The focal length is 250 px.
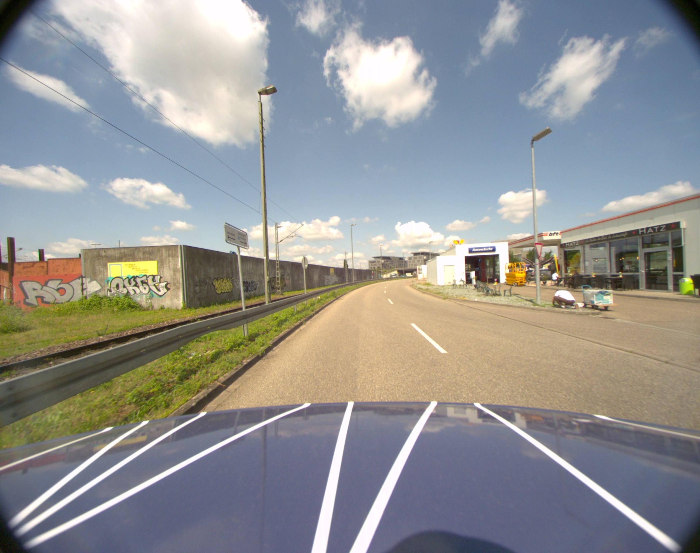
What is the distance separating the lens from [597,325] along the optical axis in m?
7.36

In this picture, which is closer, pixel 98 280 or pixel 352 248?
pixel 98 280

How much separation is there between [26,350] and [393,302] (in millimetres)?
14449

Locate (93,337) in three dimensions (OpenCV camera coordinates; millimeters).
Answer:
(-9002, 2020, 8565)

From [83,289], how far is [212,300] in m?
6.95

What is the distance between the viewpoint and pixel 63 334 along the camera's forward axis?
30.1 ft

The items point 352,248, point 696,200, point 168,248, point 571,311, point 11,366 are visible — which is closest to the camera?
point 11,366

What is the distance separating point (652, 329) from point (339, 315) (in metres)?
9.69

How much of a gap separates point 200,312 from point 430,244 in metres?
39.4

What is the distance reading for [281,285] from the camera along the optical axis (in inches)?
1024

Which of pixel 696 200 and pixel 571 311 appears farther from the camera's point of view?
pixel 696 200

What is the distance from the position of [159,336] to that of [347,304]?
8.85 meters

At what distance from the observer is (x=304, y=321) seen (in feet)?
28.5

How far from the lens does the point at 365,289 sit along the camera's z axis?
27.0m

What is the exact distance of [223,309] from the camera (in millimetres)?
15536

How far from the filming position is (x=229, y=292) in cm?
2017

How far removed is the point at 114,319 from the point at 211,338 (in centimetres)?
1298

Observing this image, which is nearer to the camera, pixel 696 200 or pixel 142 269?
pixel 696 200

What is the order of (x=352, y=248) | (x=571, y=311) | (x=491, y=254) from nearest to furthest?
(x=571, y=311) → (x=491, y=254) → (x=352, y=248)

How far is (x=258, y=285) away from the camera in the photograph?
25.1m

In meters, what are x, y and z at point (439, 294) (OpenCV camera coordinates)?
(6.58, 1.14, 18.40)

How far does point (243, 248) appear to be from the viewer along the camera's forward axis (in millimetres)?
6089

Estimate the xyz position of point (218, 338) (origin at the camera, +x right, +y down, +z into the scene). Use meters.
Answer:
(-2.42, 1.07, 4.46)
